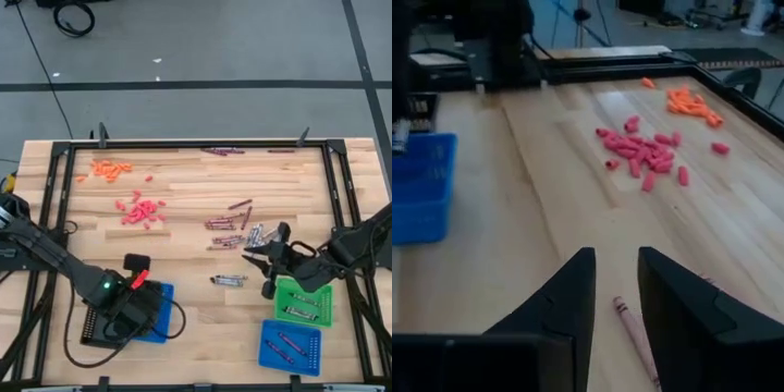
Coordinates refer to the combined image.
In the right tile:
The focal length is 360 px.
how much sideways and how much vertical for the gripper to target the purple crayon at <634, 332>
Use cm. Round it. Right: 3 centimeters, down: 14 centimeters.
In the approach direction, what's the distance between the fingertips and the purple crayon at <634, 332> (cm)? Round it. Approx. 12 centimeters.
